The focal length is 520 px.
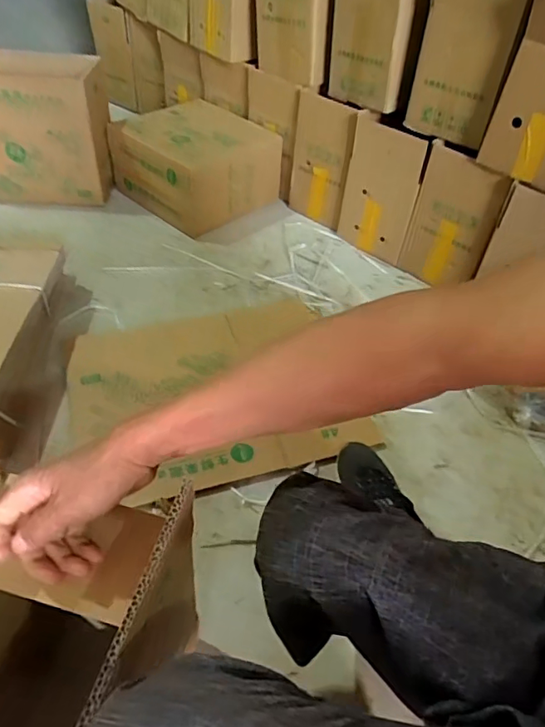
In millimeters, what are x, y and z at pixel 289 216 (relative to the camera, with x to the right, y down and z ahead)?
(50, -437, 1541)

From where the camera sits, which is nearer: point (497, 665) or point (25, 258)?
point (497, 665)

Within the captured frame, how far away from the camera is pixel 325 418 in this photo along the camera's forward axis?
16.22 inches

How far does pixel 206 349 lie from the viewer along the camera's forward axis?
1129mm

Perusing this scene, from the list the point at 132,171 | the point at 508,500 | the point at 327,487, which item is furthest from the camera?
the point at 132,171

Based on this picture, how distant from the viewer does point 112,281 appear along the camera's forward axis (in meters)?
1.282

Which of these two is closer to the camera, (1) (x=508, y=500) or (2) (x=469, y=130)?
(1) (x=508, y=500)

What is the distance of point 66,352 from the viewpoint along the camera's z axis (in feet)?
3.419

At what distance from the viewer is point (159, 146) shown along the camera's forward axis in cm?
132.1

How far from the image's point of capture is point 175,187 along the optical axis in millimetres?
1378

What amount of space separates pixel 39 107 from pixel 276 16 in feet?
2.097

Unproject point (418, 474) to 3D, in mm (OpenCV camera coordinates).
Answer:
(266, 202, 950)

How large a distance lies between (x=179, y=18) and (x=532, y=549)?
1.596 m

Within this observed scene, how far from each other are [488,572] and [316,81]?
139.1 cm

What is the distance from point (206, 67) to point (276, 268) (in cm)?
69.1

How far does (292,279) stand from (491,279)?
3.298ft

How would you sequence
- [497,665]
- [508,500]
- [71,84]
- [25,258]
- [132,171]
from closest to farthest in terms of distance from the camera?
[497,665] → [508,500] → [25,258] → [71,84] → [132,171]

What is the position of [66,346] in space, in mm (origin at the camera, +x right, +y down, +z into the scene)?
(-417, -35, 1045)

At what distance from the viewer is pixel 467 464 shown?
3.214ft

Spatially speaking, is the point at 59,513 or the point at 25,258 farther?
the point at 25,258

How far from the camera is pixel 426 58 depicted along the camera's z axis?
103.9 centimetres

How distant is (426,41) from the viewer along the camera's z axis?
1.008 m

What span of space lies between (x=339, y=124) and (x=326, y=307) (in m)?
0.483
